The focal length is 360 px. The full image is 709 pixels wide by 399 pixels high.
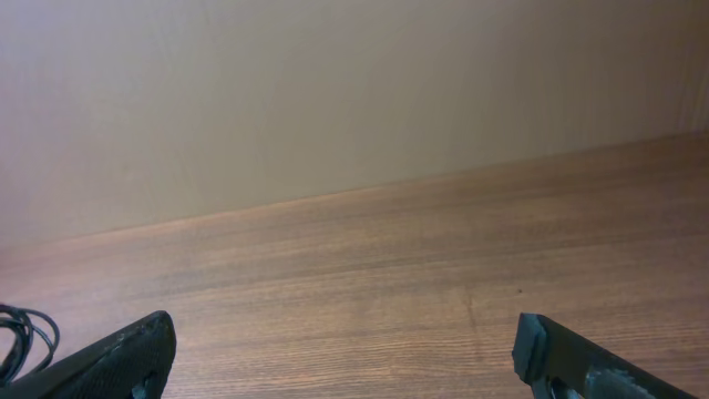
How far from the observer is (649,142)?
0.56 meters

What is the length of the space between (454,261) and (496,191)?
0.17m

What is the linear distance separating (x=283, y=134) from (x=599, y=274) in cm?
47.1

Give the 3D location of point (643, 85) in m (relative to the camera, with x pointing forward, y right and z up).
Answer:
(0.539, 0.442, 0.170)

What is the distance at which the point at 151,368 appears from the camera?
0.272 ft

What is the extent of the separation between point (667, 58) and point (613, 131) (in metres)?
0.12

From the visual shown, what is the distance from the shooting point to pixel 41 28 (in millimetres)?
542

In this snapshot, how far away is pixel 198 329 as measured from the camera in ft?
1.27

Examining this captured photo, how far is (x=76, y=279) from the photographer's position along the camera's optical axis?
0.55m

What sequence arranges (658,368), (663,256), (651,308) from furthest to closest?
1. (663,256)
2. (651,308)
3. (658,368)

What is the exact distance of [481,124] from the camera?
1.893ft

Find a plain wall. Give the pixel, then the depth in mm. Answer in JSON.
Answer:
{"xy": [355, 90], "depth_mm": 562}

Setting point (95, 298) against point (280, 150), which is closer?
point (95, 298)

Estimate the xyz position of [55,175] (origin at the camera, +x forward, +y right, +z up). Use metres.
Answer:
(0.655, -0.544, 0.041)

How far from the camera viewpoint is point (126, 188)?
0.66 m

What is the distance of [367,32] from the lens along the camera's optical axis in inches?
20.63

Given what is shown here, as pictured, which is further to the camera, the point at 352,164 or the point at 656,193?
the point at 352,164

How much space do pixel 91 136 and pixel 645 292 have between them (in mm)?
793
